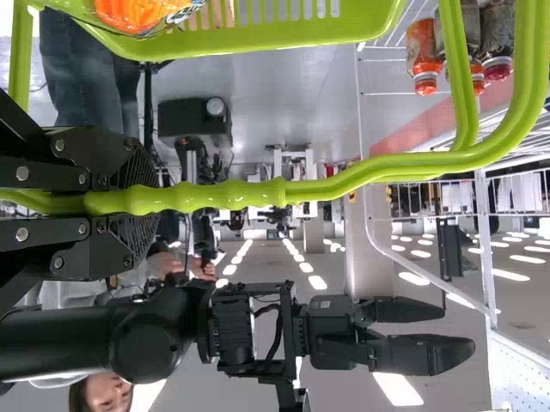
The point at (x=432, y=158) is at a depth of 0.17 meters.
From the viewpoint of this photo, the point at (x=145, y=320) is 0.33 meters away.
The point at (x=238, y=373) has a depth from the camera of 0.35 meters.
